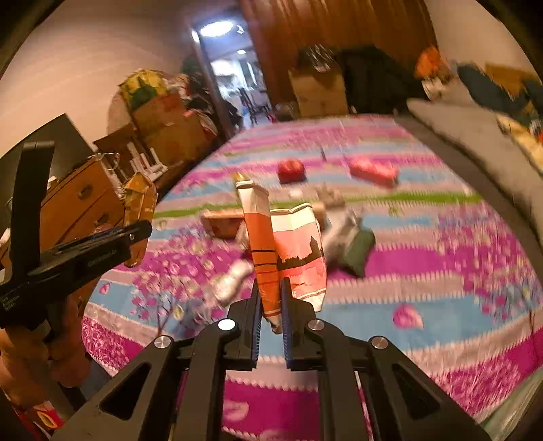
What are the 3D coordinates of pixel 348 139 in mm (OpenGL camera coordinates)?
(325, 388, -777)

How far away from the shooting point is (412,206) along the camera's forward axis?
384 mm

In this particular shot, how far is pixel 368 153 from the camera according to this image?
635mm

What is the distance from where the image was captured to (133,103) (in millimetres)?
1203

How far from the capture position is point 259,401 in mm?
178

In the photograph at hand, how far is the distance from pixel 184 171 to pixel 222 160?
0.746 metres

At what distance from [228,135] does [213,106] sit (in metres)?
0.397

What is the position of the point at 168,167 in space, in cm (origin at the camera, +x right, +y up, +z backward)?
(-82.4, 51.5, -147.6)

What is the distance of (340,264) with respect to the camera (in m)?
0.314

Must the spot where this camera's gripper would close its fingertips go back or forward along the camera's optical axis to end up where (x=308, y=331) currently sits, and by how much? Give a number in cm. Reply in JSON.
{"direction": "back", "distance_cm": 5.4}

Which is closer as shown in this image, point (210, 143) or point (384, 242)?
point (384, 242)

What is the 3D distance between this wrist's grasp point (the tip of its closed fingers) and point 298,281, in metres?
0.018

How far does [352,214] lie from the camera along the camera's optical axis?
0.339 m

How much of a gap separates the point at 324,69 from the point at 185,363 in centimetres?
173.9

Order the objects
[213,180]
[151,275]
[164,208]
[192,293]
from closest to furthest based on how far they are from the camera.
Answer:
[192,293] < [151,275] < [164,208] < [213,180]

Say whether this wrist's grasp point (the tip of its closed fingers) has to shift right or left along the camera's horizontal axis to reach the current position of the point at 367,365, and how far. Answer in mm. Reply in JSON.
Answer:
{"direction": "right", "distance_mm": 34}

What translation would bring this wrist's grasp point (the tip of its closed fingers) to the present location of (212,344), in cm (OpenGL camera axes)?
(-2.2, -0.4, 6.4)

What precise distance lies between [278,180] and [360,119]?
843mm

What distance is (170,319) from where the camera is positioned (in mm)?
292

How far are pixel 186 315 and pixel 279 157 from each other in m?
0.646

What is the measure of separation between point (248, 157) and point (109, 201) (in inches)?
32.43

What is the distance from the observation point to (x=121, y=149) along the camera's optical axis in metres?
1.270

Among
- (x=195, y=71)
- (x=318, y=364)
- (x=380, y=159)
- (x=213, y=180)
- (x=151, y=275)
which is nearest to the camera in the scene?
(x=318, y=364)

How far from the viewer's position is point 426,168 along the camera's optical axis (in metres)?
0.494

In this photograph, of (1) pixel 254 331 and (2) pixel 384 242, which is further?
(2) pixel 384 242

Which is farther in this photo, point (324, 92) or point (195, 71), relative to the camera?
point (195, 71)

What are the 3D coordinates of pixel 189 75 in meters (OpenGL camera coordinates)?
(-0.914, 1.740, -1.700)
